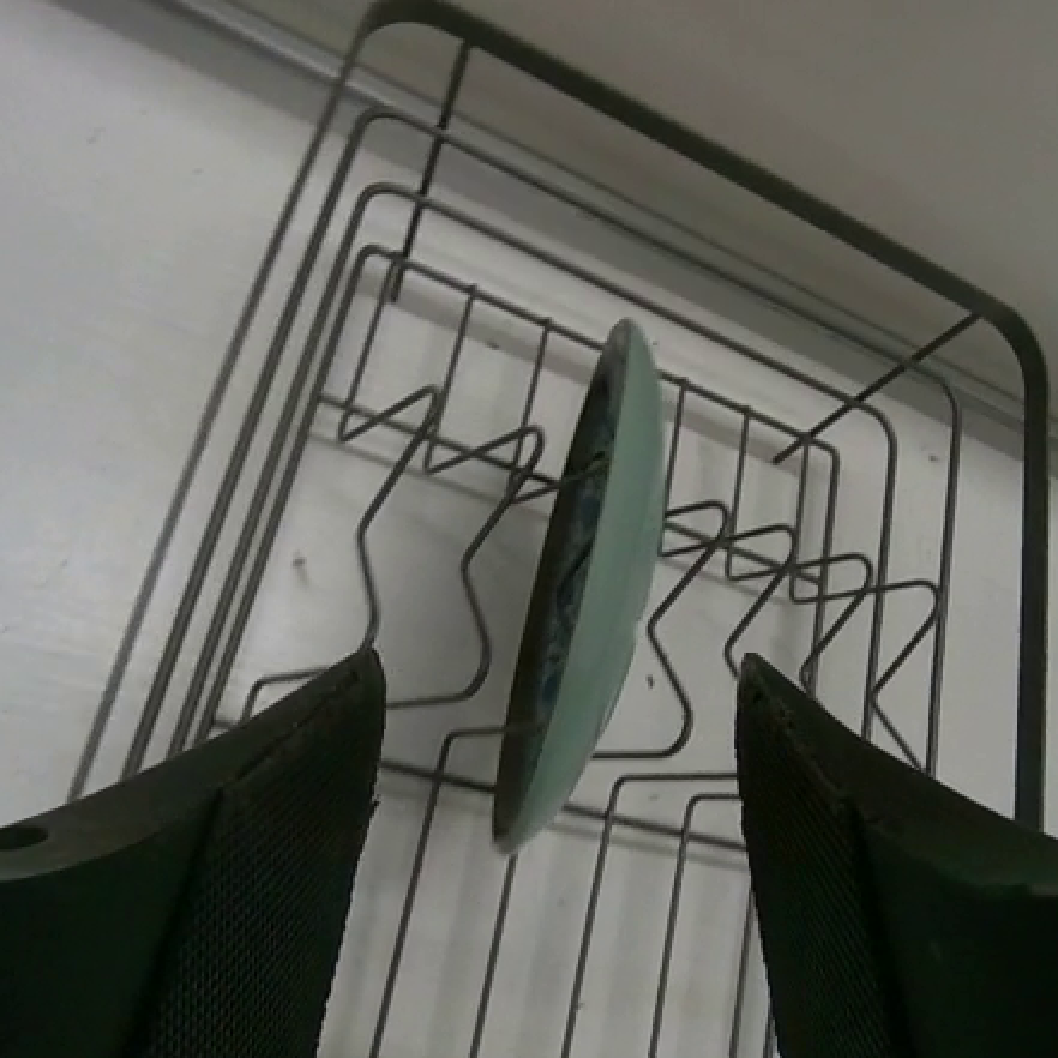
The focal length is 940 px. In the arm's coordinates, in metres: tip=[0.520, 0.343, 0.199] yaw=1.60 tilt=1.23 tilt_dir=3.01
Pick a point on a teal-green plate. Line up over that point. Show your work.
Teal-green plate: at (598, 562)
Going straight down, the gripper lands at: (349, 773)
Error right in the picture ≈ 0.027 m
Error up in the picture ≈ 0.035 m
Picture right, in the arm's axes = (cos(yaw), sin(yaw)) = (cos(1.60), sin(1.60)) = (-0.029, 1.000)
Picture up, in the arm's axes = (-sin(yaw), cos(yaw)) = (-1.000, -0.029)
Move = error right × picture right + error up × picture up = 0.027 × (-0.029, 1.000) + 0.035 × (-1.000, -0.029) = (-0.036, 0.026) m
Goal = tip + move = (0.520, 0.343) + (-0.036, 0.026) = (0.484, 0.369) m
Distance to move = √((-0.036)² + 0.026²) = 0.044 m
Lined up before the move (within 0.02 m)? 0.044 ≥ 0.02, so no
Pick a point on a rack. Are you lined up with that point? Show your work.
Rack: at (416, 341)
Going straight down, the gripper lands at: (349, 773)
Error right in the picture ≈ 0.011 m
Error up in the picture ≈ 0.162 m
Picture right, in the arm's axes = (cos(yaw), sin(yaw)) = (cos(1.60), sin(1.60)) = (-0.029, 1.000)
Picture up, in the arm's axes = (-sin(yaw), cos(yaw)) = (-1.000, -0.029)
Move = error right × picture right + error up × picture up = 0.011 × (-0.029, 1.000) + 0.162 × (-1.000, -0.029) = (-0.162, 0.006) m
Goal = tip + move = (0.520, 0.343) + (-0.162, 0.006) = (0.358, 0.349) m
Distance to move = √((-0.162)² + 0.006²) = 0.162 m
Lined up (within 0.02 m)? 0.162 ≥ 0.02, so no
